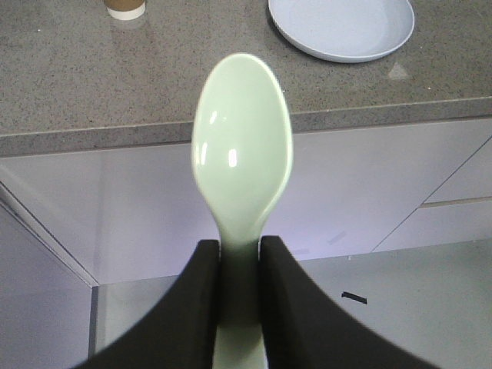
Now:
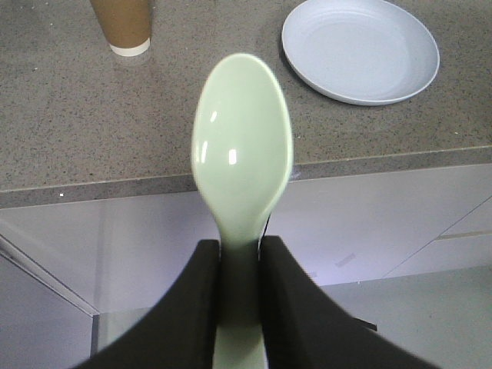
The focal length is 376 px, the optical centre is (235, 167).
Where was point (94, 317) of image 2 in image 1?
[94, 288]
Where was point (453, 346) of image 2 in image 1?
[441, 319]
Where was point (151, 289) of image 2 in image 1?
[148, 257]
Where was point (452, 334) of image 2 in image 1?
[439, 308]
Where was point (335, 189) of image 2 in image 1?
[318, 145]
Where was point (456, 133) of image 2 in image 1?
[429, 88]
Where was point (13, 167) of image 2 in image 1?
[19, 114]
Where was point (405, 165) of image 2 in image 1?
[382, 119]
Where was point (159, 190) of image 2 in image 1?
[154, 139]
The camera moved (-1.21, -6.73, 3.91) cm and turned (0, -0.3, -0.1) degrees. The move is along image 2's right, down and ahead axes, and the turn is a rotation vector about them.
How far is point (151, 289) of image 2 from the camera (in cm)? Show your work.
Same point in image 1: (148, 257)
Lens distortion: small
With the camera's turn undone = (148, 257) rotated by (0, 0.3, 0.1) degrees = (150, 257)
Disparity in y = 257 - 289 = -32 px
Pixels from centre = 257 - 167 = 90 px
Depth = (focal length * move down - pixels from centre * move ahead) / disparity = (376 * (-6.73) - 90 * 3.91) / (-32) = (-2530.48 - 351.9) / (-32) = -2882.38 / (-32) = 90.1 cm
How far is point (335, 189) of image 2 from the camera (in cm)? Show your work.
Same point in image 1: (318, 145)
Lens distortion: small
With the camera's turn undone = (318, 145) rotated by (0, 0.3, 0.1) degrees = (320, 145)
Disparity in y = 145 - 189 = -44 px
Pixels from centre = 145 - 167 = -22 px
Depth = (focal length * move down - pixels from centre * move ahead) / disparity = (376 * (-6.73) - (-22) * 3.91) / (-44) = (-2530.48 - (-86.02)) / (-44) = -2444.46 / (-44) = 55.6 cm
